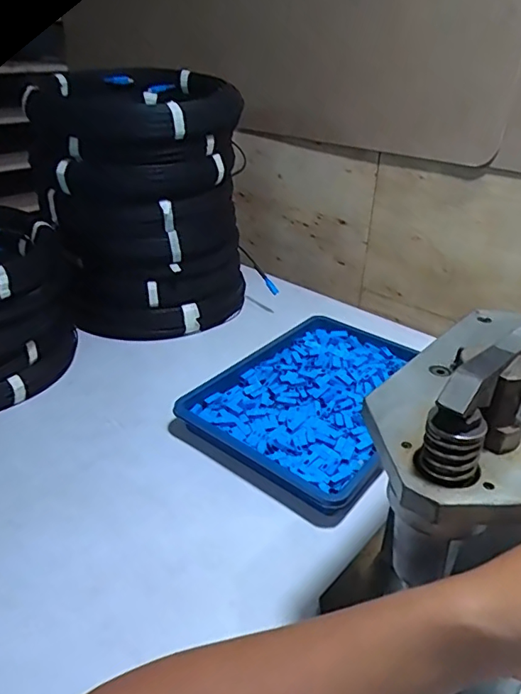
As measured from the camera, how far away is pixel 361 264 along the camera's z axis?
102.9 centimetres

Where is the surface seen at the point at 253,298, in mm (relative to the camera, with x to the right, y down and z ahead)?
(-13, -86, 940)

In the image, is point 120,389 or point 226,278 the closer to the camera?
point 120,389

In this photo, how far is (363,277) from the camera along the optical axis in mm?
1030

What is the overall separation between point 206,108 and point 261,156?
1.428ft

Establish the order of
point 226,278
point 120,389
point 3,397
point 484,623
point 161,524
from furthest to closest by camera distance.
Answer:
1. point 226,278
2. point 120,389
3. point 3,397
4. point 161,524
5. point 484,623

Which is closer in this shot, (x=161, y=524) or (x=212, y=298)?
(x=161, y=524)

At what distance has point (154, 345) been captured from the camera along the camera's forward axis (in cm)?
81.3

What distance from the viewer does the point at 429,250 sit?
93.0 centimetres

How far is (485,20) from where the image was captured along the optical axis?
0.73 m

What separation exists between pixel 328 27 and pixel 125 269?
0.59 meters

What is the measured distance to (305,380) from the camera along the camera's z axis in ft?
2.32

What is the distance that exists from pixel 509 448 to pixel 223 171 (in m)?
0.60

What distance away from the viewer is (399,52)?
0.83 metres

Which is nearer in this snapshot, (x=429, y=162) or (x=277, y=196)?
(x=429, y=162)

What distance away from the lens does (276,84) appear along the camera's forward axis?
40.35 inches

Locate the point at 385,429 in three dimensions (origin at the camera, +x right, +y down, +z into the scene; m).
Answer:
(0.077, 0.051, 0.325)

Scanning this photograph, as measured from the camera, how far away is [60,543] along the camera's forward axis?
49.7 centimetres

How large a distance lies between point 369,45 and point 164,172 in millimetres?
463

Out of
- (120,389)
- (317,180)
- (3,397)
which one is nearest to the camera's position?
(3,397)

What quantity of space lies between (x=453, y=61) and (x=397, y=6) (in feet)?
0.44

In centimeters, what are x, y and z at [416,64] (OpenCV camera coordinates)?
(24.0, -43.6, 81.8)

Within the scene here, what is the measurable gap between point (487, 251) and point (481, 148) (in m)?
0.16
